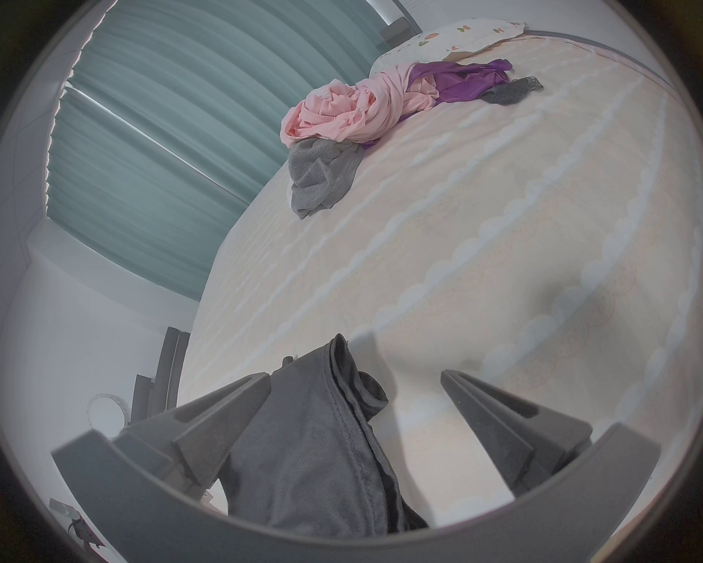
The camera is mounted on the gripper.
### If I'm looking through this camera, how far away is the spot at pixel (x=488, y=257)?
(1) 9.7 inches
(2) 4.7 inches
(2)

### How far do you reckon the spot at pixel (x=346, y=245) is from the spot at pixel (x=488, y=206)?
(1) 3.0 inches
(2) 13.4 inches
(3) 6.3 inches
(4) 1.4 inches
(3)

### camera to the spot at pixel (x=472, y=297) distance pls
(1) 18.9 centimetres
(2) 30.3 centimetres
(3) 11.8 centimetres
(3)

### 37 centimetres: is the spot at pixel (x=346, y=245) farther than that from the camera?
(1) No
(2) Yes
(1)

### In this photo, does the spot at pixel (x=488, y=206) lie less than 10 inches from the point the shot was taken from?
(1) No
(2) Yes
(2)

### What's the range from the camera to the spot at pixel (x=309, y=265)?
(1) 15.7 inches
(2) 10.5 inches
(2)

